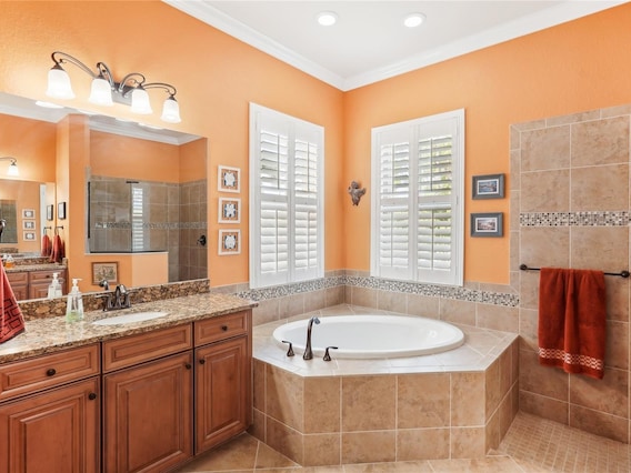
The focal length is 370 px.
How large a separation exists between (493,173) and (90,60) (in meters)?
2.96

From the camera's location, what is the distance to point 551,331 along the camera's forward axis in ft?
8.70

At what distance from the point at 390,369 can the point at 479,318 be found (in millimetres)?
1245

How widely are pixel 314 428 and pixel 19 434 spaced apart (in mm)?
1410

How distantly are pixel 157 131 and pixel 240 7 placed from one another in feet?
3.66

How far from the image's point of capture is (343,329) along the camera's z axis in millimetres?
3364

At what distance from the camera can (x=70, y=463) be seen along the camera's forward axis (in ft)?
5.44

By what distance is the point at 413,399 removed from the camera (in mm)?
2210

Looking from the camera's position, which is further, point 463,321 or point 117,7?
point 463,321

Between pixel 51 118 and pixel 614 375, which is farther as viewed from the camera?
pixel 614 375

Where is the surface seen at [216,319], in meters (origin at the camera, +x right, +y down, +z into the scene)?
(-0.60, 0.50, 2.24)

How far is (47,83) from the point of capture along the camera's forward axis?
2.06 meters

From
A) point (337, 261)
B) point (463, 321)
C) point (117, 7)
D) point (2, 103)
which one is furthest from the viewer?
point (337, 261)

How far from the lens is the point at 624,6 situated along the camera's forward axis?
7.98 ft

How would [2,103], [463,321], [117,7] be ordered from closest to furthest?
1. [2,103]
2. [117,7]
3. [463,321]

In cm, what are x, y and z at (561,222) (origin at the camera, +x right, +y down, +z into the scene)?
(180, -10, 267)

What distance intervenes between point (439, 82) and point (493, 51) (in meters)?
0.48

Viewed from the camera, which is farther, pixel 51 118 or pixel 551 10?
pixel 551 10

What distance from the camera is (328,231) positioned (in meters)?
3.88

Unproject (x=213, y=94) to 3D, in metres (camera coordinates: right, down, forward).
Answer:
(-0.78, -1.09, 2.85)

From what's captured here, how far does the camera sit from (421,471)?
2116 millimetres

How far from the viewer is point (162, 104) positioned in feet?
8.39

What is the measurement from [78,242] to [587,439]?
3.54m
